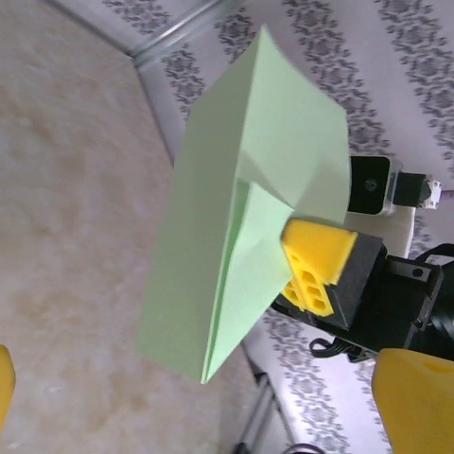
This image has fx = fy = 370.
### does the paper at (x=264, y=156) fall within 0.08 meters of gripper tips
Return a boolean.
false

